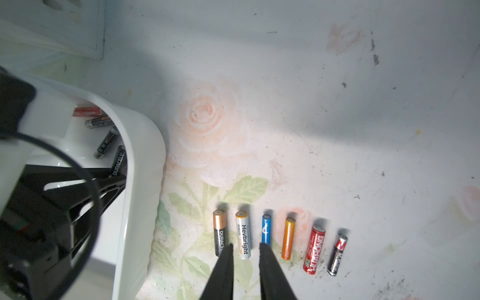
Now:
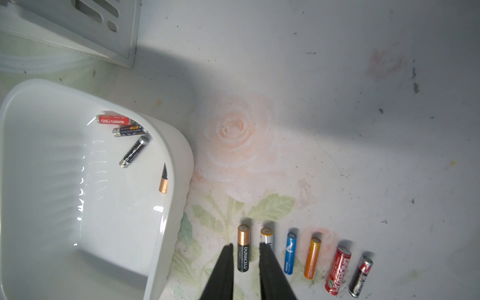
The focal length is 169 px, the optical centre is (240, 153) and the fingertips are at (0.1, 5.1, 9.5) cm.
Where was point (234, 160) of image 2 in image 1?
[205, 145]
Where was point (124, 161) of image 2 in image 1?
[97, 152]
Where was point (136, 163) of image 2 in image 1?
[109, 153]
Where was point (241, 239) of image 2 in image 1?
[216, 223]
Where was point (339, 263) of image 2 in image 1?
[314, 241]
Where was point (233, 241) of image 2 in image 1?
[210, 227]
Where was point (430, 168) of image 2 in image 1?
[397, 139]
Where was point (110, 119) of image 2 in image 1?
[82, 111]
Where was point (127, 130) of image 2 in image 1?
[99, 120]
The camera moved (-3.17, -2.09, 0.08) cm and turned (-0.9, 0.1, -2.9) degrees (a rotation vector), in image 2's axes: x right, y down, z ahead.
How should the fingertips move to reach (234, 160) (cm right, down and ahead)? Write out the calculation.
Same point in image 1: (205, 145)
Lens distortion: small
With the camera's turn undone = (205, 145) rotated by (0.9, -0.1, 2.9) degrees = (205, 141)
Shift in x = 205 - 234 = -29 px
Pixels from centre = 205 - 240 = -35 px
Depth = (focal length * move right - pixels from centre * move ahead) / shift = (169 * (-3.17) - (-35) * 0.08) / (-29) = (-535.73 - (-2.8)) / (-29) = -532.93 / (-29) = 18.4 cm
Right of the camera = (x - centre x) * depth / focal length = (234 - 240) * 18.4 / 169 = -0.7 cm
Down from the camera = (y - centre y) * depth / focal length = (160 - 153) * 18.4 / 169 = 0.8 cm
From the fingertips = (right, down, depth) - fingertips = (-0.7, 0.8, 18.4) - (0.1, 5.1, 9.5) = (-0.8, -4.3, 8.9) cm
Between the fingers? no
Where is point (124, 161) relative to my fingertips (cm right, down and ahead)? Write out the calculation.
Same point in image 1: (97, 152)
Lens distortion: small
With the camera's turn undone = (97, 152) rotated by (0.9, -0.1, 2.9) degrees = (97, 142)
Shift in x = 97 - 124 = -27 px
Pixels from centre = 97 - 240 = -143 px
Depth = (focal length * move right - pixels from centre * move ahead) / shift = (169 * (-3.17) - (-143) * 0.08) / (-27) = (-535.73 - (-11.44)) / (-27) = -524.29 / (-27) = 19.4 cm
Right of the camera ≈ -13.5 cm
Down from the camera ≈ 0.8 cm
From the fingertips = (right, down, depth) - fingertips = (-13.5, 0.8, 19.4) - (0.1, 5.1, 9.5) = (-13.6, -4.3, 9.9) cm
Between the fingers? no
